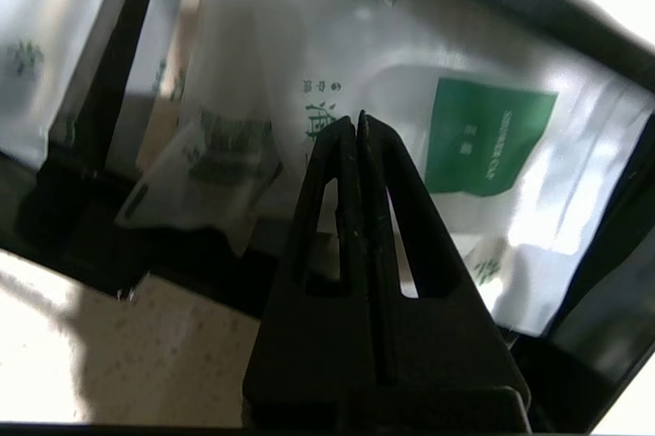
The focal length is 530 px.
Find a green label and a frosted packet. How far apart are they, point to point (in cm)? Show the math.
Green label: pixel (489, 135), depth ≈ 13.7 cm
Frosted packet: pixel (207, 162), depth ≈ 13.9 cm
Offset in the image plane ≈ 7.4 cm
Depth offset = 13.9 - 13.7 = 0.2 cm
Distance = √(offset in the image plane² + depth offset²) = √(7.4² + 0.2²) = 7.4 cm
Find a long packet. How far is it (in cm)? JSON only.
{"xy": [6, 10], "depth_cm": 12.7}
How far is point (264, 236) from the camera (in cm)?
14.6
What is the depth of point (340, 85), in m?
0.133
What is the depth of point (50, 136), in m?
0.154
